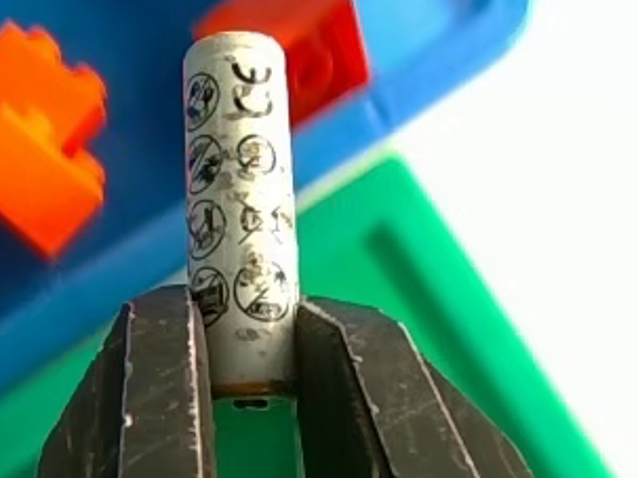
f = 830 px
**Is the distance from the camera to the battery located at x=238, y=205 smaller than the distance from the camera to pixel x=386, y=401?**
Nope

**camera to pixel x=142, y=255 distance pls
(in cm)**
15.0

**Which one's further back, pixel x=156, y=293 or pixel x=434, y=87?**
pixel x=434, y=87

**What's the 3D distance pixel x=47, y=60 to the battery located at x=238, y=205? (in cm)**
10.2

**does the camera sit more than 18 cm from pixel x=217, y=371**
Nope

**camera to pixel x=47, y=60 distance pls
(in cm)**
18.9

